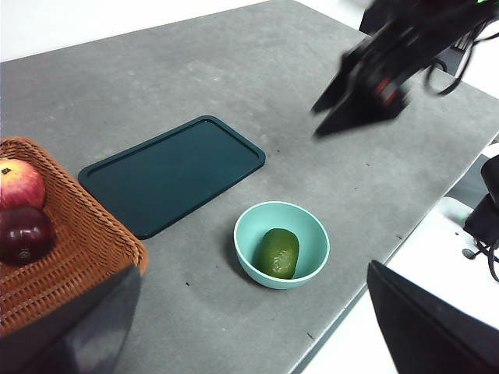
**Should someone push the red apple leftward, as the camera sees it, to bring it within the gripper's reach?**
no

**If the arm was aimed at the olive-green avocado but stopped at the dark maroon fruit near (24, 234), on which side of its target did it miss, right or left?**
left

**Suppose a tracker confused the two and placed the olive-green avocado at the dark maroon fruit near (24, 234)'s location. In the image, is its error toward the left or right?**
left

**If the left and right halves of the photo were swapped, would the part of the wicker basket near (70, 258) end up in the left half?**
no

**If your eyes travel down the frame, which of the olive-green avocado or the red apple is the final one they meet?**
the olive-green avocado

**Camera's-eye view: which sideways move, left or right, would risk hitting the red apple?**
left

